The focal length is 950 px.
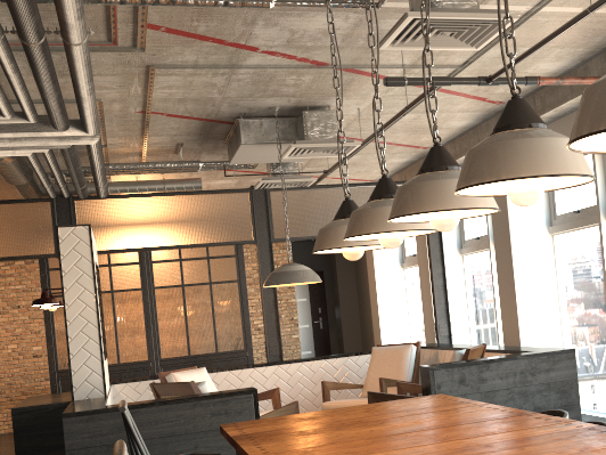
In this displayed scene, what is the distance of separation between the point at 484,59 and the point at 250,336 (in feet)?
18.2

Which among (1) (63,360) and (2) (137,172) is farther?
(1) (63,360)

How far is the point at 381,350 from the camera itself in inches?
374

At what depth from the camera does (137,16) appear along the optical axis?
19.5 ft

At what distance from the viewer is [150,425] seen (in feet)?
20.9

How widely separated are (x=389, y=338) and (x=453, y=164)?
38.8 ft

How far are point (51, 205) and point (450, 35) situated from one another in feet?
20.7

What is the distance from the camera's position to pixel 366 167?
12.4 meters

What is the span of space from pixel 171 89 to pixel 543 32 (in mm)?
2902

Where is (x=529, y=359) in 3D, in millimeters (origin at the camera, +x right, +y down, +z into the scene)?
(1660, 975, 6824)

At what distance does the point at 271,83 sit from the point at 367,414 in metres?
3.84

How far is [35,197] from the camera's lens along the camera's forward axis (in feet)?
36.1

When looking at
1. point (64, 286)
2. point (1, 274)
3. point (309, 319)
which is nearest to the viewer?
point (64, 286)

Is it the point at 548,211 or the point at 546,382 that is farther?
the point at 548,211

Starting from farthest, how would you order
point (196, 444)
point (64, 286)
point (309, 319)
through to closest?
point (309, 319)
point (64, 286)
point (196, 444)

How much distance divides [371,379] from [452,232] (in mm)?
3244

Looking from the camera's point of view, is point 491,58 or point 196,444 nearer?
point 196,444

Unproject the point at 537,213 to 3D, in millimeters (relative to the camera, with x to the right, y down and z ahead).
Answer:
(2325, -150, 9290)

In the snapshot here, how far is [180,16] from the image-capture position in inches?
235

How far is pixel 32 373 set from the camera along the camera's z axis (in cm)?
1493

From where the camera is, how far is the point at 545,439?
10.0 feet

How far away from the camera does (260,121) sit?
29.3 feet

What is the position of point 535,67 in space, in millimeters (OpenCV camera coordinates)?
(1877, -1308, 7597)
